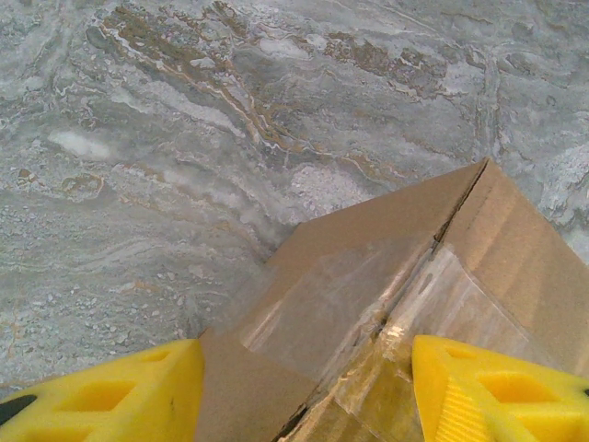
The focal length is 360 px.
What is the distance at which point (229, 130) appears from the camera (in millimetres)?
251

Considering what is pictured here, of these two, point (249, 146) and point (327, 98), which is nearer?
point (249, 146)

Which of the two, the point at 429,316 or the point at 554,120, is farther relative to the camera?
the point at 554,120

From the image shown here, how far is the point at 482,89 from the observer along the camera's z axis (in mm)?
343

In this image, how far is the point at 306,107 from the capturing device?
0.274 meters

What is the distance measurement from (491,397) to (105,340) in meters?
0.212

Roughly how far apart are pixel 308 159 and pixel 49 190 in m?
0.167

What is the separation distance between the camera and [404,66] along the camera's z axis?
1.026ft

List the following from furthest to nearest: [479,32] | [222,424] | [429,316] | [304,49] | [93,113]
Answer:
1. [479,32]
2. [304,49]
3. [93,113]
4. [222,424]
5. [429,316]

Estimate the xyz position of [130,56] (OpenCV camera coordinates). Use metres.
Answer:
(-0.110, -0.108, 0.234)

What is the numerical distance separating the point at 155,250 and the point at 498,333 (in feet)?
0.626

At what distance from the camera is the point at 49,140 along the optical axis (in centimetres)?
21.2

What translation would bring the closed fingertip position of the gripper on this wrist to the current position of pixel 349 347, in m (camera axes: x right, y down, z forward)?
(0.013, 0.000, 0.007)

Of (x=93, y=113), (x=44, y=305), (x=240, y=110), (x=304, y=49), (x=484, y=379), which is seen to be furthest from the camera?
(x=304, y=49)

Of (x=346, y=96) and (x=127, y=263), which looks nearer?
(x=127, y=263)

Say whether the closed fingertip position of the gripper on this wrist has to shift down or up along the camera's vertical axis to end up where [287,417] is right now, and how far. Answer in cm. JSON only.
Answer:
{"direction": "down", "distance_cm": 1.8}

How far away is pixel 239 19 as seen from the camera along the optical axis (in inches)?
10.39

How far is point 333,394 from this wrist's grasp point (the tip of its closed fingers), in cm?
1.2

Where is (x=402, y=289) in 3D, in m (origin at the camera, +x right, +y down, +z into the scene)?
(0.030, 0.019, 0.103)

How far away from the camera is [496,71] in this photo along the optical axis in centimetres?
35.3

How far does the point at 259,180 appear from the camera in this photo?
0.254 metres

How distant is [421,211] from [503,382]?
0.217 feet

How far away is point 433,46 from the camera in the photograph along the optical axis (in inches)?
12.90

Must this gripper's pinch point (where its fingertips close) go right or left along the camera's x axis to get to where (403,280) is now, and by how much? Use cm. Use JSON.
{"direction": "right", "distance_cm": 2.9}

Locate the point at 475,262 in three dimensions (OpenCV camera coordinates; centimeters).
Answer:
(5.3, 1.2, 10.7)

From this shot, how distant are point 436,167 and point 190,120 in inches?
8.08
